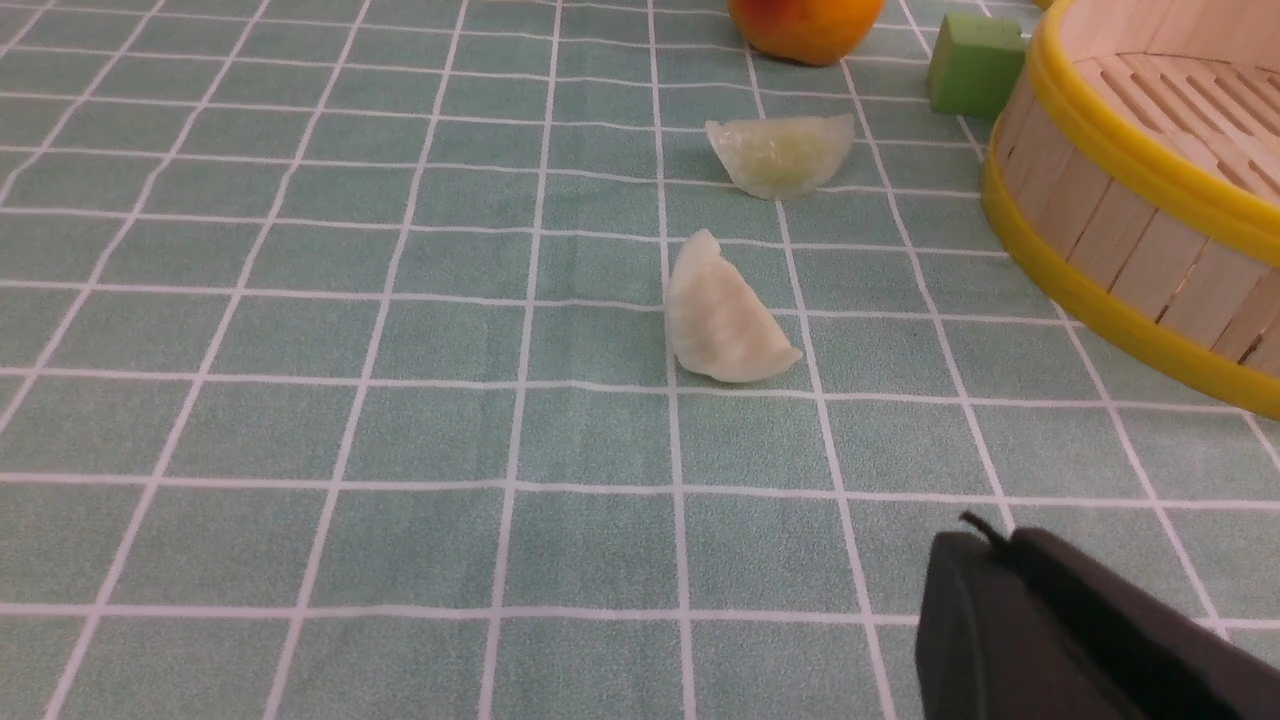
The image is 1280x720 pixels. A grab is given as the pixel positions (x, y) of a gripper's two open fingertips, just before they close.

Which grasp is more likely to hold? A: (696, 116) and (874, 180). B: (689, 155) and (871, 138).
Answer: B

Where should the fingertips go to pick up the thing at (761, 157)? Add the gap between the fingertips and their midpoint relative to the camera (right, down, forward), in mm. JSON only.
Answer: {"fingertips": [[684, 149], [873, 147]], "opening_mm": 84, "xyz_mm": [58, -96, 390]}

